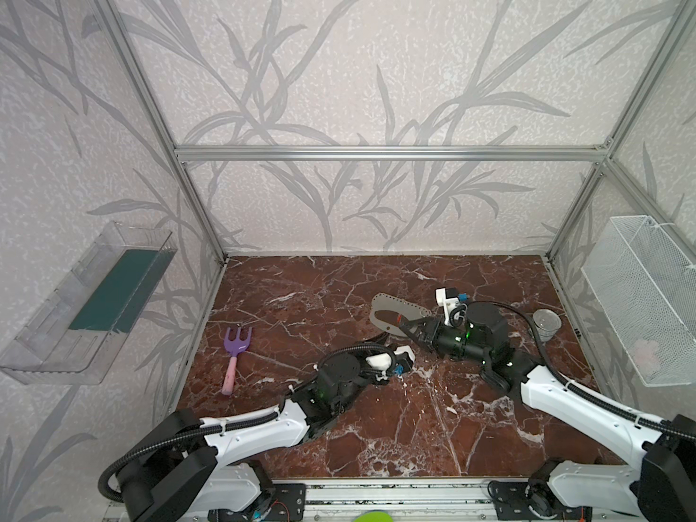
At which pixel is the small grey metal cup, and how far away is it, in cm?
(546, 320), 99.2 cm
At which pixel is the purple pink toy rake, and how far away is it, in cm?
(239, 344), 99.4 cm
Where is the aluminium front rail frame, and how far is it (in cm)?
(327, 497), 77.4 cm
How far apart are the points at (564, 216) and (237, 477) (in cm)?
117.9
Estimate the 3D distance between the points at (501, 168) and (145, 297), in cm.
97.7
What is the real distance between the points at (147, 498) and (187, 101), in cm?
86.6
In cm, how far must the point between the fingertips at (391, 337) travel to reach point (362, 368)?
12.5
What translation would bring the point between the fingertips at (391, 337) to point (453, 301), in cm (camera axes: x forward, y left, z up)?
-4.9, -12.9, 8.4
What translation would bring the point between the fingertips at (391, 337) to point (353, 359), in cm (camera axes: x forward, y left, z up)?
-16.7, 7.8, -1.3
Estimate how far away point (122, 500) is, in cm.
43.3
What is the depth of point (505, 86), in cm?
86.1
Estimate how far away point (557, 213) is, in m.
1.166
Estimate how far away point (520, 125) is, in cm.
93.4
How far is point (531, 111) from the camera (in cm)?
90.6
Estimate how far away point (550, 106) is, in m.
0.894
